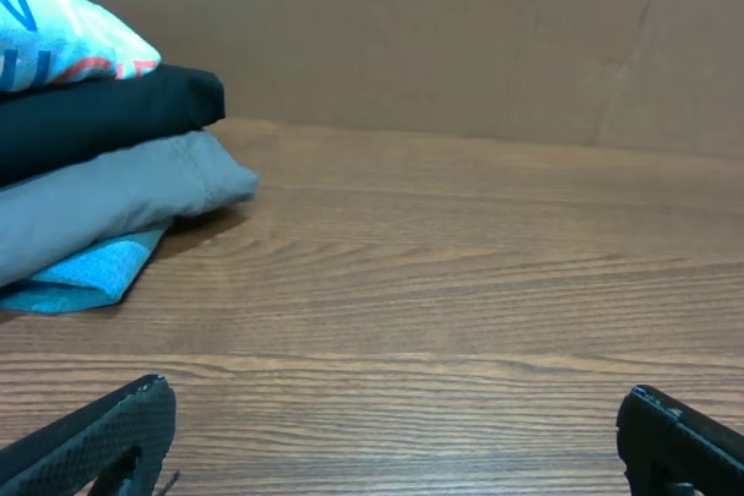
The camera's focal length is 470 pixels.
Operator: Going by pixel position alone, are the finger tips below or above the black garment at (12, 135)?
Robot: below
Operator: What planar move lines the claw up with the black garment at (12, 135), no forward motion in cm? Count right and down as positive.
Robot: [-23.8, -0.3]
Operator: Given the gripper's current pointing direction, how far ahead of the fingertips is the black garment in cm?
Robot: 21.1
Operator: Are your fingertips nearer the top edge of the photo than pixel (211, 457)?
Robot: yes
